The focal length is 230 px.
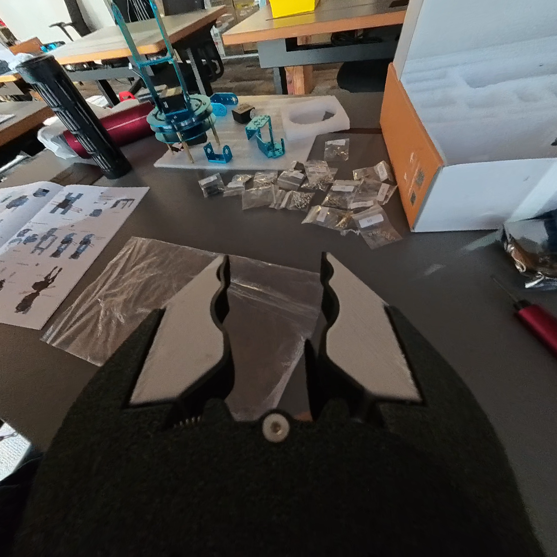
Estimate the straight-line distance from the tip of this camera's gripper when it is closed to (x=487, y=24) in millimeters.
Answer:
462

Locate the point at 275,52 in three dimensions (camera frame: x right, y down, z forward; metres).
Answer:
(-0.014, -1.016, 1.052)

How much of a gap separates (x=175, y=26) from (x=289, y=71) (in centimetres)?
115.6

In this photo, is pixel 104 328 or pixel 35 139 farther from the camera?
pixel 35 139

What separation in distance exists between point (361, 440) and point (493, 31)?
54.1 cm

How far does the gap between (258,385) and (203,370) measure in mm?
166

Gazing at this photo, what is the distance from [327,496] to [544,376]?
25.2cm

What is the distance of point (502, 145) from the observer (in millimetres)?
276

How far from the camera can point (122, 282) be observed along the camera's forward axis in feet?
1.04

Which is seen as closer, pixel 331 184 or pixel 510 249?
pixel 510 249

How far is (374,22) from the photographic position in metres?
0.84

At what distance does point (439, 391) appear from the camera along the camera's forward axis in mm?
62

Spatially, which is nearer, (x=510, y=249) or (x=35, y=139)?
(x=510, y=249)

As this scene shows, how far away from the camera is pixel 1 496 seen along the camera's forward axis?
0.20m

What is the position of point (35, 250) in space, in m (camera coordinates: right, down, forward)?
(-0.400, -0.046, 0.384)

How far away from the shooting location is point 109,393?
0.204 feet

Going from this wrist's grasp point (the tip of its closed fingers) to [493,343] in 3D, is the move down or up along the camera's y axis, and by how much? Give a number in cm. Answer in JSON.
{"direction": "down", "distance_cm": 7.2}

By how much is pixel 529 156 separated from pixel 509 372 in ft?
0.78

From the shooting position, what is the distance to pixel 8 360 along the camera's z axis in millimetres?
277

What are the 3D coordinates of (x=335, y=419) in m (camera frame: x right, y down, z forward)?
(0.014, 0.034, 0.056)

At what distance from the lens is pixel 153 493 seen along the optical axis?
0.04 metres

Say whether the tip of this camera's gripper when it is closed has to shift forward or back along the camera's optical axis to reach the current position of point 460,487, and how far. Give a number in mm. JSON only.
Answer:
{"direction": "back", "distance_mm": 106}

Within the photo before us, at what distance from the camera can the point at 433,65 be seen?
362 mm

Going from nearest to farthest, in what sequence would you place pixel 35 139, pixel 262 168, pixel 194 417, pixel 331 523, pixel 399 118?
pixel 331 523
pixel 194 417
pixel 399 118
pixel 262 168
pixel 35 139

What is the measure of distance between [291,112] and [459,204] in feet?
1.27

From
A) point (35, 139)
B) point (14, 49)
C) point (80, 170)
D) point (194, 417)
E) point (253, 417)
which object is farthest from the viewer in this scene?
point (14, 49)

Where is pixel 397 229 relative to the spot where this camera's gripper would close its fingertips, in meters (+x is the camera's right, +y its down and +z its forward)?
(0.149, -0.045, 0.139)
